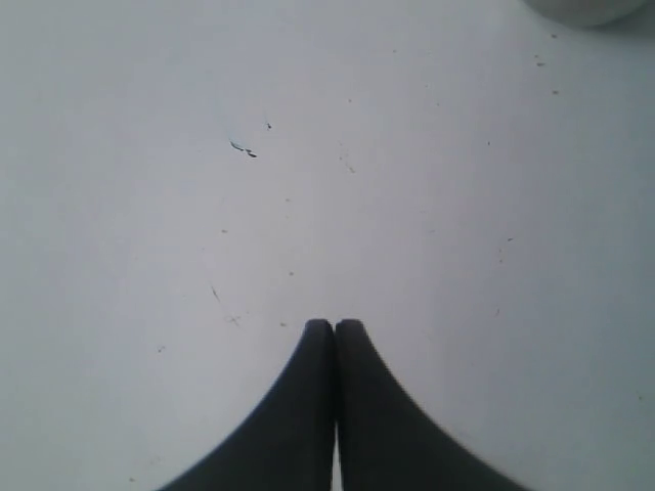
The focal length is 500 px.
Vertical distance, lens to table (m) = 0.23
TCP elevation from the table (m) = 0.11
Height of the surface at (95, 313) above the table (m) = 0.00
